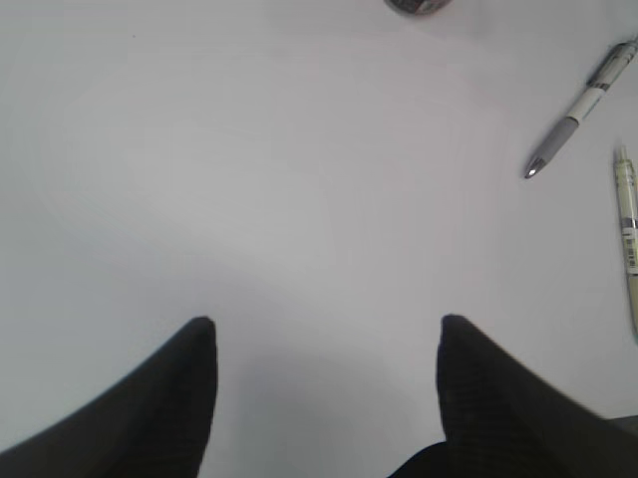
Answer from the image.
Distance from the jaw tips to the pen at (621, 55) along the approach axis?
Approx. 27.4cm.
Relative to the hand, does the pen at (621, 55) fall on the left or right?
Right.
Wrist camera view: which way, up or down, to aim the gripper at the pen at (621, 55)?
Up.
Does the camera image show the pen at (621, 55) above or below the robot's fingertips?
Above.
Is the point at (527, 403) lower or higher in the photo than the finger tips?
Lower.
